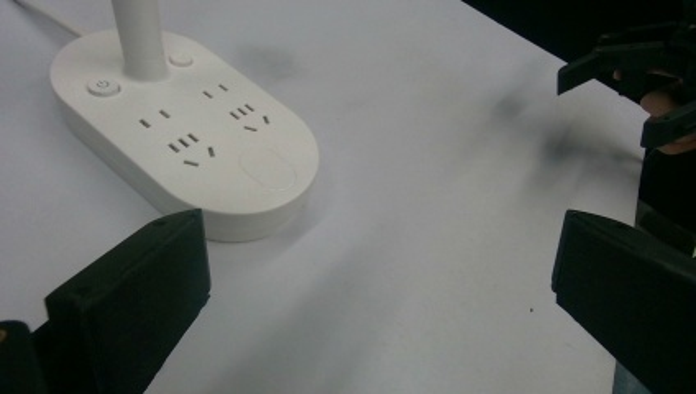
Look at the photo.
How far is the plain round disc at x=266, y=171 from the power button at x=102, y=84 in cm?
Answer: 10.8 centimeters
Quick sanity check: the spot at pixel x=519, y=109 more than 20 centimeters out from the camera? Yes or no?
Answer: yes
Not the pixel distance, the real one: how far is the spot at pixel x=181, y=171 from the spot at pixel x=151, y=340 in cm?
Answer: 13.7 centimeters
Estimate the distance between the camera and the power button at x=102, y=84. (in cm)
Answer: 20.4 centimeters
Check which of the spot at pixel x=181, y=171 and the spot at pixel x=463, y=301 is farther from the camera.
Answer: the spot at pixel x=463, y=301
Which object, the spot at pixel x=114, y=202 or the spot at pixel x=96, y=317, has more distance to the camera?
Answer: the spot at pixel x=114, y=202
